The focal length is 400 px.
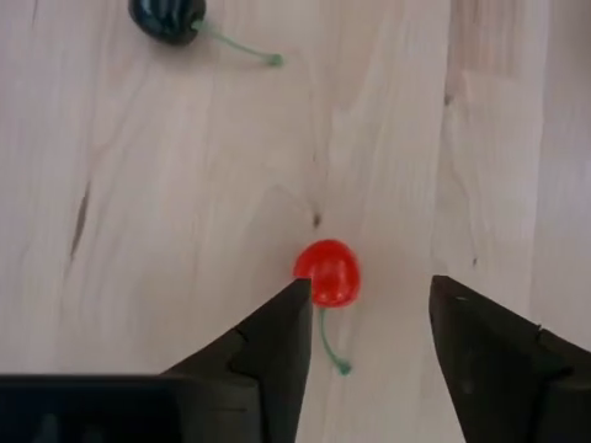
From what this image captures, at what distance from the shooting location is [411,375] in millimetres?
166

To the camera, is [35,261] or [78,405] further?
[35,261]

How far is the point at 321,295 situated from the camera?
0.15m

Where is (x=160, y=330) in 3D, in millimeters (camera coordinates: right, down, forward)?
(-52, 42, 157)

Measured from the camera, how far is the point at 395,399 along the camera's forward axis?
16.5 cm

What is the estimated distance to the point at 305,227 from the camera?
0.535 feet

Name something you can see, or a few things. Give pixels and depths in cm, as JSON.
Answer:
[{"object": "dark berry", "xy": [168, 19], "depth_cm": 14.5}]

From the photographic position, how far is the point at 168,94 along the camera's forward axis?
159 mm

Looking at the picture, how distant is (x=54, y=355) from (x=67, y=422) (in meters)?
0.14

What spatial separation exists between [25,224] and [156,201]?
0.05m

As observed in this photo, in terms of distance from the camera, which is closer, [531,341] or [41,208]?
[531,341]

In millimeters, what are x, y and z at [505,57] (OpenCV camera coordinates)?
(95, -75, 174)

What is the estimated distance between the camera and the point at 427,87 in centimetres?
17.0

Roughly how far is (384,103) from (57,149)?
13.0 centimetres

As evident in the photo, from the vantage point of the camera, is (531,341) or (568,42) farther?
(568,42)

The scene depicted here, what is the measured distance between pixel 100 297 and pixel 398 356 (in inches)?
4.76

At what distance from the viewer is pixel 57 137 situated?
155mm

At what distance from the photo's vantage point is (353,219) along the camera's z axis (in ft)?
0.54
